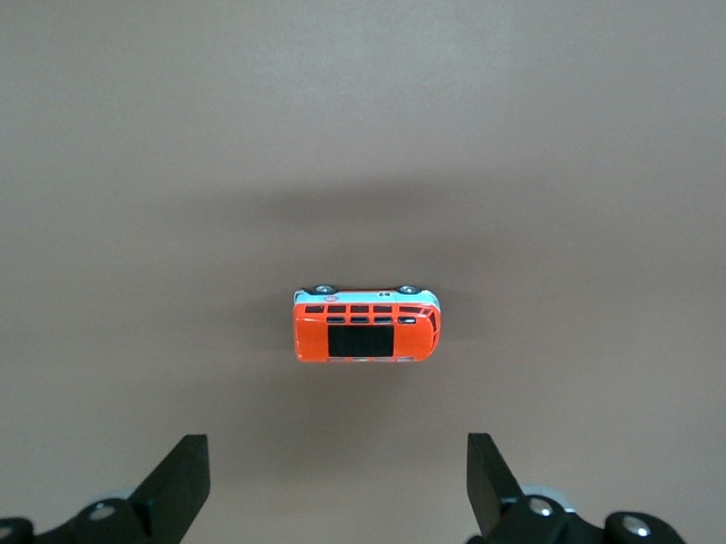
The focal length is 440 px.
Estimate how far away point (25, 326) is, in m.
0.394
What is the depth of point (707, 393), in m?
0.428
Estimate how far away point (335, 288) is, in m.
0.383
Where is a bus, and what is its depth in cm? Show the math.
Location: (365, 329)
Edge pixels: (293, 323), (440, 323)
Size in the image = 440 - 293 = 147 px
True size ≈ 11.8 cm
Distance = focal length · true size / size in the image = 440 · 11.8 / 147 = 35.3 cm
